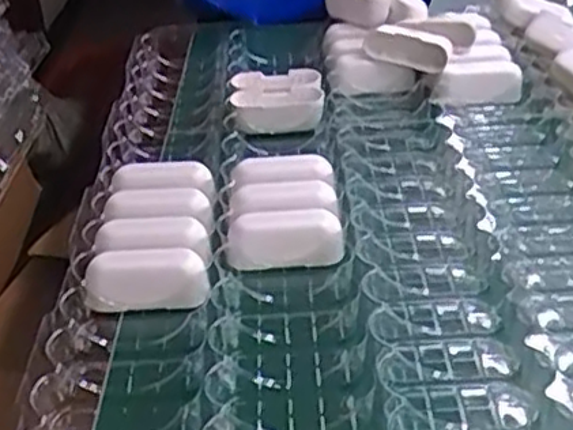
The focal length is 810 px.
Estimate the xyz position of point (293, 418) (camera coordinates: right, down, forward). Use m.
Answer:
(0.003, 0.091, 0.363)

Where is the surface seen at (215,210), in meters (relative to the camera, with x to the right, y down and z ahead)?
(-0.041, -0.003, 0.474)

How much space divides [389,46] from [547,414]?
1.120ft

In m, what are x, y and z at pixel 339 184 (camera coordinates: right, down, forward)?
(0.032, -0.019, 0.493)

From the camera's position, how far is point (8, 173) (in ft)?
3.729

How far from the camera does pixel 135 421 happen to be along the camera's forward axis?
1.193 feet

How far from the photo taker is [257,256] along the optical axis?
45.1cm

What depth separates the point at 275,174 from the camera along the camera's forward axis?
0.487 meters

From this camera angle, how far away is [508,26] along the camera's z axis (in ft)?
2.210

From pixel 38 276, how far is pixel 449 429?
2.310 ft

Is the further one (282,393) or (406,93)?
(406,93)

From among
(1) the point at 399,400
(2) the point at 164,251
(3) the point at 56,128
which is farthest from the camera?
(3) the point at 56,128

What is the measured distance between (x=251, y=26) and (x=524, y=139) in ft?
0.880

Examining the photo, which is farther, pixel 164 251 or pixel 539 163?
pixel 539 163

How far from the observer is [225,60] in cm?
68.0

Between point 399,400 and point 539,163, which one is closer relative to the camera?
point 399,400

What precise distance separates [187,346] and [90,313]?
0.057 meters

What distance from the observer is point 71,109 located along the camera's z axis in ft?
5.617

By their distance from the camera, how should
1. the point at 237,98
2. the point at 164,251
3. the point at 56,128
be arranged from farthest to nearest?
1. the point at 56,128
2. the point at 237,98
3. the point at 164,251

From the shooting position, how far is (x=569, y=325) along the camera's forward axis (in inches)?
16.01

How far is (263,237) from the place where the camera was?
1.475ft

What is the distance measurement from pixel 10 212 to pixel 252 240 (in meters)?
1.013

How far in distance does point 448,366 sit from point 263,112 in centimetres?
25.3
